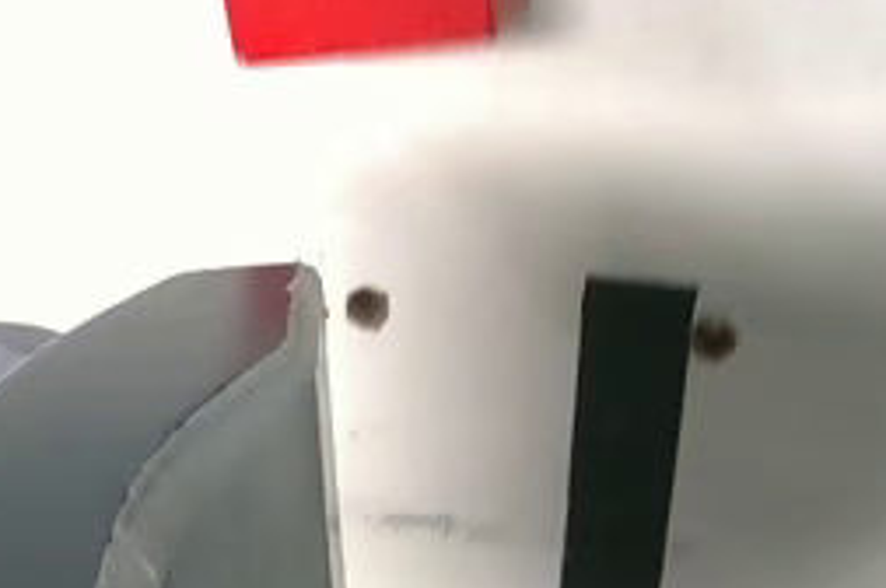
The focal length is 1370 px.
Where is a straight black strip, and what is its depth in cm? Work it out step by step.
Pixel: (639, 323)
Edges: (566, 545), (664, 556)
Apparent size = √((664 - 566)² + (556 - 545)²) = 99 px
Real size ≈ 1.9 cm
Depth = focal length × real size / apparent size = 1370 × 1.9 / 99 = 26.3 cm
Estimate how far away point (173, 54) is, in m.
0.251
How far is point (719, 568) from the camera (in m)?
0.271
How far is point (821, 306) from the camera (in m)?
0.241
